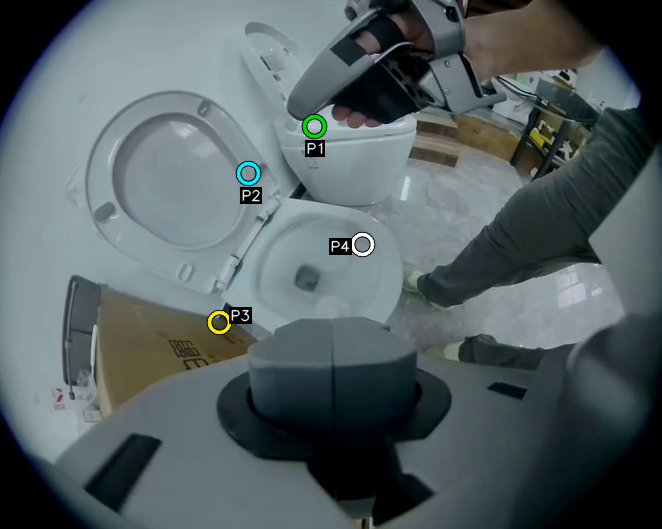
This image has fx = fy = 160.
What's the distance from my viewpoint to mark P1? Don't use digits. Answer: Fifty-two centimetres
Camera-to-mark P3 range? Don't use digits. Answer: Sixty-three centimetres
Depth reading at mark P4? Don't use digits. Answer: Forty-one centimetres
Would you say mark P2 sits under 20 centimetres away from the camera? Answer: No
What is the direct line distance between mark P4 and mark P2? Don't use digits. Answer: Thirty-five centimetres
